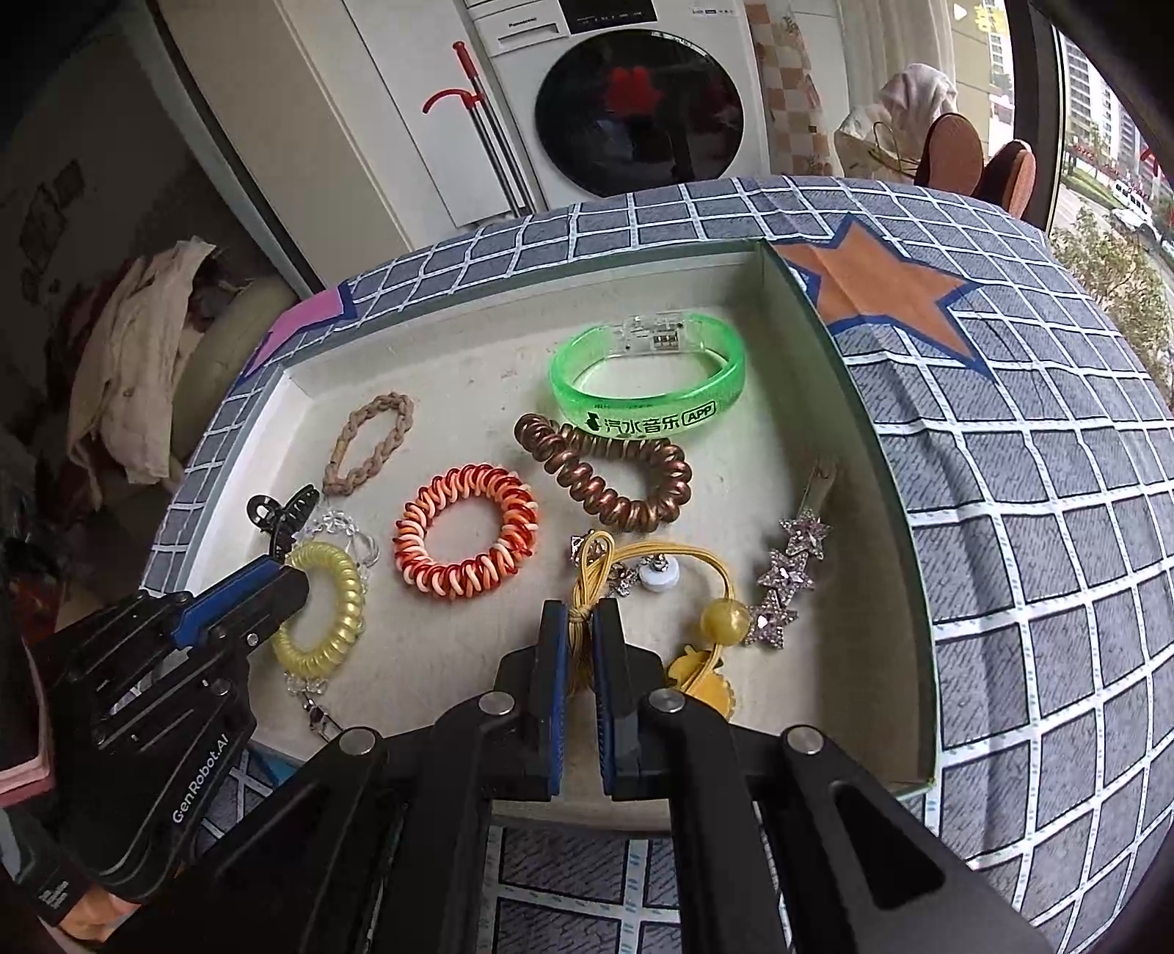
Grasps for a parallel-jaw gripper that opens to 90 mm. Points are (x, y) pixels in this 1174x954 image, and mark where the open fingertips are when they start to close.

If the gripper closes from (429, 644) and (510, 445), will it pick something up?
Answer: Yes

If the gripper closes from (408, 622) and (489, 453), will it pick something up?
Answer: Yes

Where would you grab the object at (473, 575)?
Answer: [[434, 647], [503, 443]]

